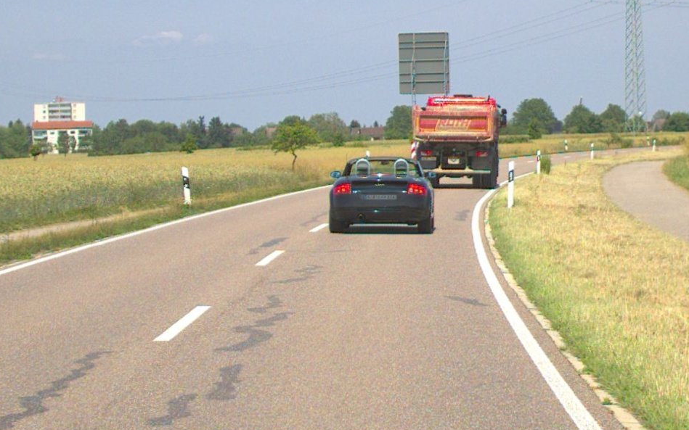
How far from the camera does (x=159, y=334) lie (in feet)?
65.0

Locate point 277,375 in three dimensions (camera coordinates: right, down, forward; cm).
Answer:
(-44, 106, 1655)

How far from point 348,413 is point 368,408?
12.9 inches

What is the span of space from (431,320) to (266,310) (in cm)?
172

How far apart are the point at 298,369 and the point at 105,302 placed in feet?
23.0

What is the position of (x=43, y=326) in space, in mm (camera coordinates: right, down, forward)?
(-2499, 919, 20675)

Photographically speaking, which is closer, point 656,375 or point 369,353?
point 656,375

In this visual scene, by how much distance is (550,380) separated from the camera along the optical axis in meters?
16.6

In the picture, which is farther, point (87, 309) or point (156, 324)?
point (87, 309)

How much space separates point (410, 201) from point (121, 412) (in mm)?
26615

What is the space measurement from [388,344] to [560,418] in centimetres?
495

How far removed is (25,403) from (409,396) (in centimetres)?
233

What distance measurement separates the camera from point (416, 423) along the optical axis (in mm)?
13758

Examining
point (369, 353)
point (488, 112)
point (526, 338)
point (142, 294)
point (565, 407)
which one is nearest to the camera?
point (565, 407)

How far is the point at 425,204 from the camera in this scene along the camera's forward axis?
40.8 meters

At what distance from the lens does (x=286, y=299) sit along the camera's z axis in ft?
79.7

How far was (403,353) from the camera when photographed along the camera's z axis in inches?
716

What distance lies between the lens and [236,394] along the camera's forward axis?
15.2 metres

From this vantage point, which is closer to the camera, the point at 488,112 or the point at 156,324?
the point at 156,324

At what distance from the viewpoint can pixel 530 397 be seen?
49.8ft

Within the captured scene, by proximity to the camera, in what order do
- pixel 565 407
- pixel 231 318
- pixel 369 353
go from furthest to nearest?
pixel 231 318, pixel 369 353, pixel 565 407

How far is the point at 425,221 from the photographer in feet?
137

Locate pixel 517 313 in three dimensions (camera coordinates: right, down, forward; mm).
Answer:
(1584, 898, 22844)
